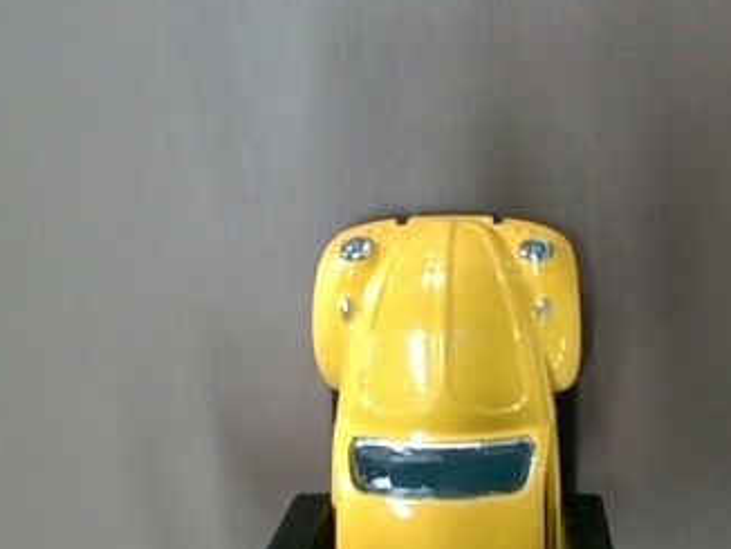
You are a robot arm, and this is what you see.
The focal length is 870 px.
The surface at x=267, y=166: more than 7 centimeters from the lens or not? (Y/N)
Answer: Y
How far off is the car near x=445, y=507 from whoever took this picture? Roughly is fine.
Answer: 14 centimeters
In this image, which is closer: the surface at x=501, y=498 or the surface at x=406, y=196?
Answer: the surface at x=501, y=498
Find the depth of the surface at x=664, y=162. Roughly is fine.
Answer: 15 centimeters
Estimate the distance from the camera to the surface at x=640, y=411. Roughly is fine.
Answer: 16 centimeters
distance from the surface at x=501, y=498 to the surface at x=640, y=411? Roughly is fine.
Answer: 4 centimeters
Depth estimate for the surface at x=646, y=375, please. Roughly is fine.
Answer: 16 centimeters
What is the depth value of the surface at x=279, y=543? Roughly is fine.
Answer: 15 centimeters
